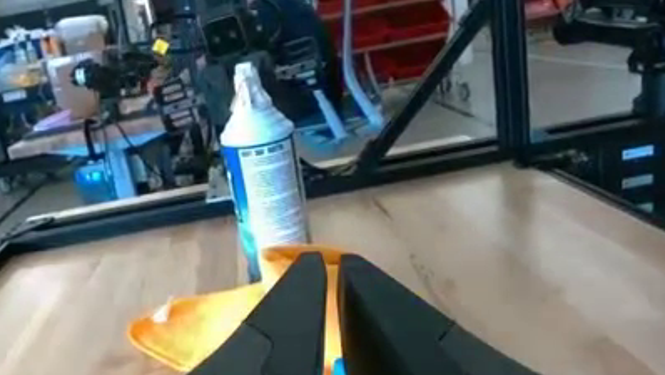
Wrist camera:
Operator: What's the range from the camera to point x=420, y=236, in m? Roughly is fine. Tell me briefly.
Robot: Measured from the camera, point x=420, y=236 is 0.60 metres away.
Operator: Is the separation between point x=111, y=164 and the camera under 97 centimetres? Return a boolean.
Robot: False
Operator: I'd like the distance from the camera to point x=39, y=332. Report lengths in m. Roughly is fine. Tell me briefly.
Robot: The range from the camera to point x=39, y=332 is 0.51 metres.
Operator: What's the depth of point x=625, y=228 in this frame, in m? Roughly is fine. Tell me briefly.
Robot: From the lens, point x=625, y=228 is about 0.55 metres away.
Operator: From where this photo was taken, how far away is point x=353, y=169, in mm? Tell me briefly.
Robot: The camera is separated from point x=353, y=169 by 783 millimetres.
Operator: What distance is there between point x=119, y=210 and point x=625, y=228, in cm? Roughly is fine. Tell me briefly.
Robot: The straight-line distance between point x=119, y=210 and point x=625, y=228 is 65 centimetres.
